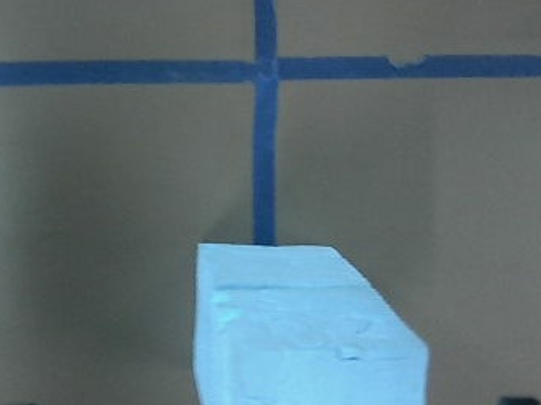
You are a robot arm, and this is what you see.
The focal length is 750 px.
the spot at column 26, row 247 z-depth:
35 cm.
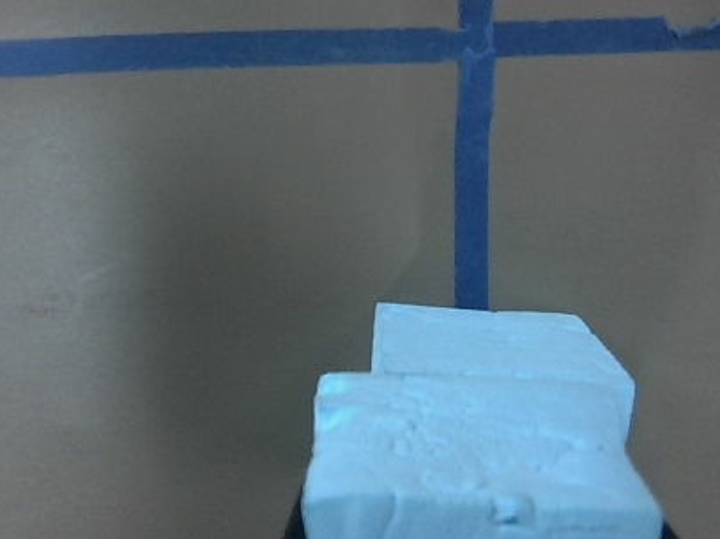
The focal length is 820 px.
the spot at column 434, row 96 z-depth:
23 cm.
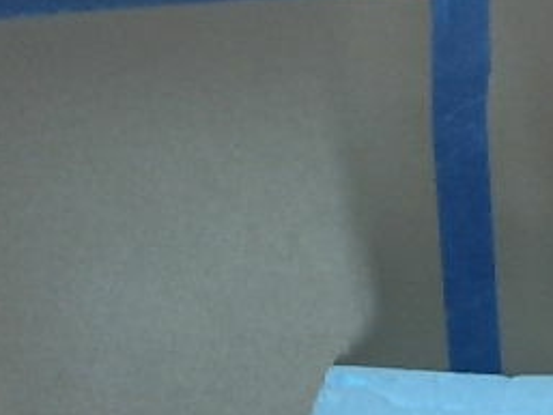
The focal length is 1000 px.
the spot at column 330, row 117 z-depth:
18 cm.
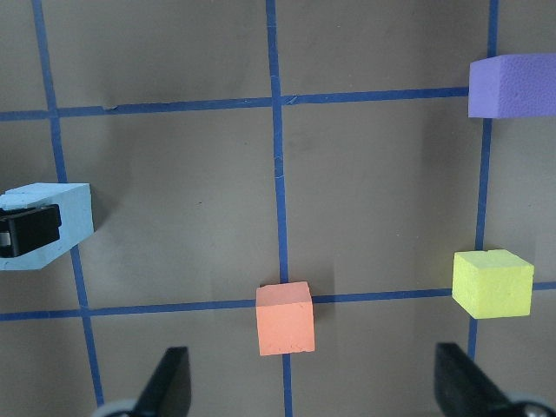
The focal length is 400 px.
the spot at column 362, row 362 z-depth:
52 cm.
